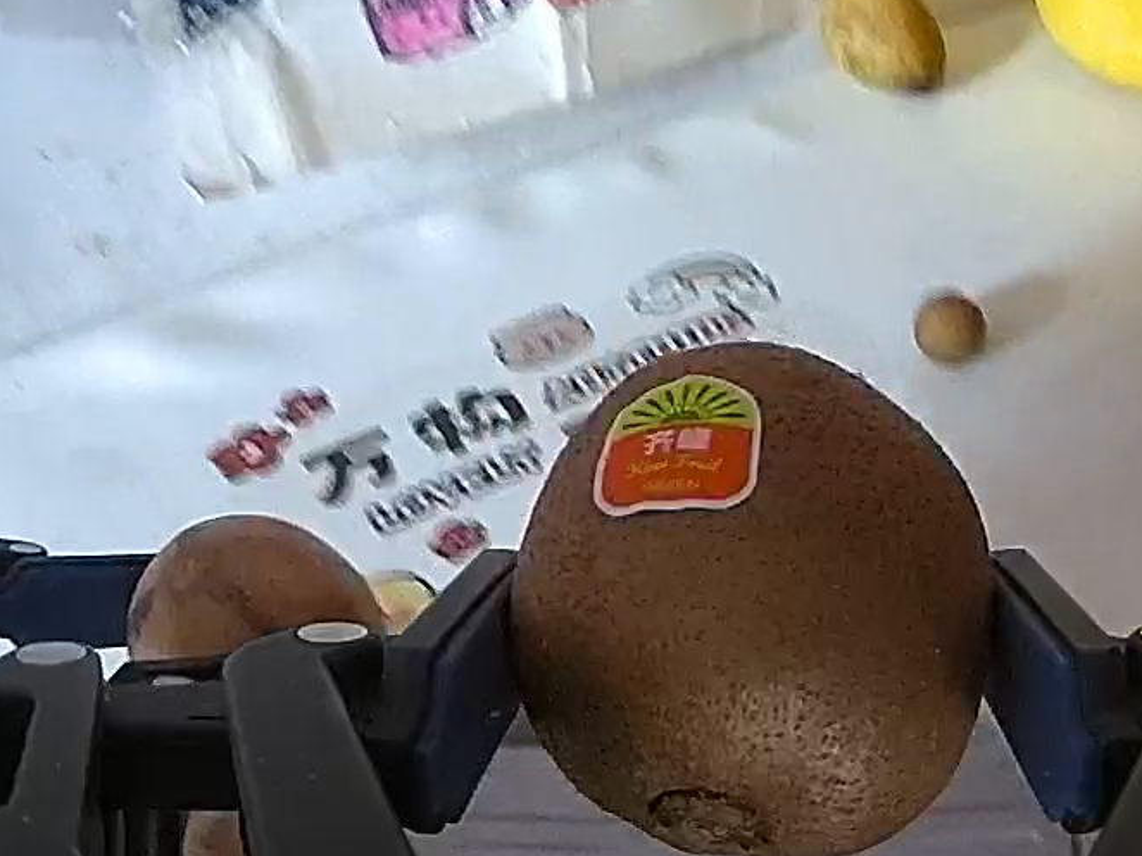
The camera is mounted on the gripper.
A laser rangefinder at the camera fires one pulse that strikes both the small brown fruit at (x=754, y=561) and the speckled yellow fruit at (x=878, y=31). Does the reflection off the small brown fruit at (x=754, y=561) come back earlier?
yes

Between the small brown fruit at (x=754, y=561) and the image centre, which has the smaller pixel x-coordinate, the object or the centre?
the centre

If the camera may only move in a straight line, which of the speckled yellow fruit at (x=878, y=31) or the small brown fruit at (x=754, y=561) is the shorter trip to bump?
the small brown fruit

Which border of the image, right or left, is farther from the small brown fruit at (x=754, y=561)?
left

